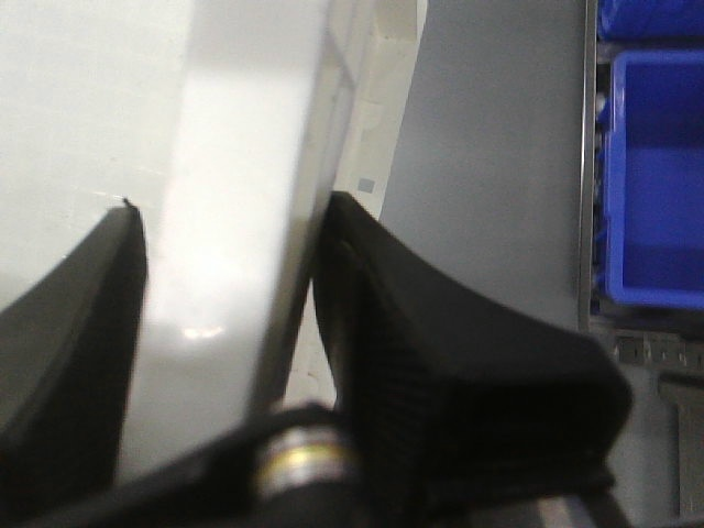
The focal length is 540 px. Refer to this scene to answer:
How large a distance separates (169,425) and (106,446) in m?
0.011

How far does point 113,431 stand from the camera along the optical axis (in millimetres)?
93

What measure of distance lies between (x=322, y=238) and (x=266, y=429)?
0.209ft

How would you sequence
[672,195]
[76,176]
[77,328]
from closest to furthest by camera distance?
1. [77,328]
2. [76,176]
3. [672,195]

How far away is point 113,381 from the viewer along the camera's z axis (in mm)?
92

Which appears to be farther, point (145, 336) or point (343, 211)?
point (343, 211)

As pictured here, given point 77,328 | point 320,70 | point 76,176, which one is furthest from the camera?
point 76,176

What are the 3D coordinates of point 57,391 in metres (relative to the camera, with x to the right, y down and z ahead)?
(-0.035, 0.018, 0.067)

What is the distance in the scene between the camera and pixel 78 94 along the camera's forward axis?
1.003 feet

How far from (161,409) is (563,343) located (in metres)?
0.063

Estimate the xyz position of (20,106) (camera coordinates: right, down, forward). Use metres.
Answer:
(-0.184, -0.079, 0.306)

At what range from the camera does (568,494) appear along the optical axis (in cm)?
6.2

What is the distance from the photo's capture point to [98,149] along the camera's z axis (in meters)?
0.305

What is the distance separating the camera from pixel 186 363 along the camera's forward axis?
91mm

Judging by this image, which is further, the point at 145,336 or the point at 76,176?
the point at 76,176

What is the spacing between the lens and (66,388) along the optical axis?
69 mm

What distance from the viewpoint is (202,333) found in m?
0.092

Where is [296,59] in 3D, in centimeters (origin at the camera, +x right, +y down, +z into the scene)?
(-0.9, -3.2, 9.4)

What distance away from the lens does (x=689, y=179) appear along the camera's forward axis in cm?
92.6

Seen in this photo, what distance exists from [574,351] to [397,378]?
0.023 meters

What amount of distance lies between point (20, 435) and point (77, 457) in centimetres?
2.0

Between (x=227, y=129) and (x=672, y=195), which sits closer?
(x=227, y=129)
